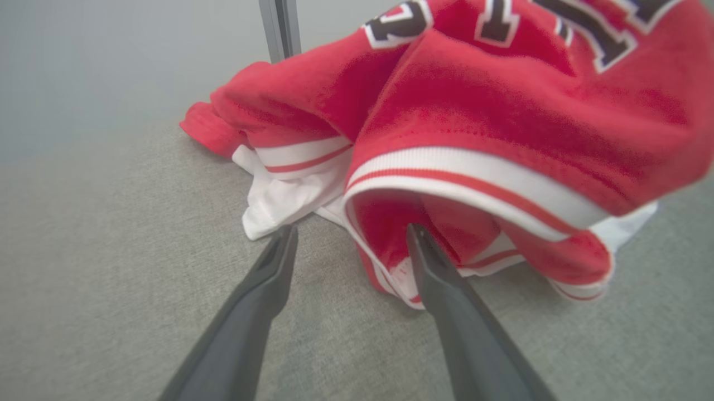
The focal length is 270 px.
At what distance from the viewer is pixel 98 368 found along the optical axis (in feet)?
0.349

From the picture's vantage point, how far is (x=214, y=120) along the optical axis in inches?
7.42

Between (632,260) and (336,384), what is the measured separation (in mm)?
190

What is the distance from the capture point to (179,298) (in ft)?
0.418

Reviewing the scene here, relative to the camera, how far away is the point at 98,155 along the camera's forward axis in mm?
202

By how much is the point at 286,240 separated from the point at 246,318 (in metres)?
0.033

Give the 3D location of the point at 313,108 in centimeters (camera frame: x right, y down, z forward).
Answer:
(-1.7, -4.2, 10.8)

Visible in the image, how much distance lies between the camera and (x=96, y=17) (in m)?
0.377

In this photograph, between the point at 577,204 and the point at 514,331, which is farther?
the point at 514,331

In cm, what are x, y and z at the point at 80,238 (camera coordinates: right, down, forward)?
(-15.6, 1.4, 14.7)

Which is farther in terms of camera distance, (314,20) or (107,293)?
(314,20)

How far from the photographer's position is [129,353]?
11.1cm

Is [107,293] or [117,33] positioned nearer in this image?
[107,293]

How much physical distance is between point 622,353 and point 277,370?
164mm

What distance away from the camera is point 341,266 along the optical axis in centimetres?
14.3

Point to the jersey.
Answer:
[474,123]

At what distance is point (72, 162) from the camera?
0.196m

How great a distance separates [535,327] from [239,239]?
15.9 cm
